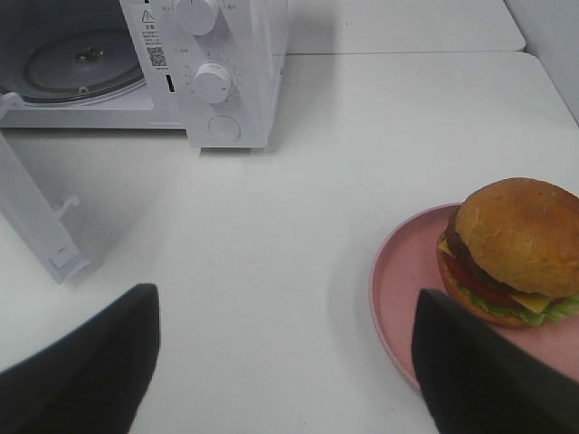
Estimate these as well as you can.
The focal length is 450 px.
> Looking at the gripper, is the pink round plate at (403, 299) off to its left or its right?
right
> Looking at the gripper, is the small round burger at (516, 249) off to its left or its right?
right
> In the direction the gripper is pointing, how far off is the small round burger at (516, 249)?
0.179 meters
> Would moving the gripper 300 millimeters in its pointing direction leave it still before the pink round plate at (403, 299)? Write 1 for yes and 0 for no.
0
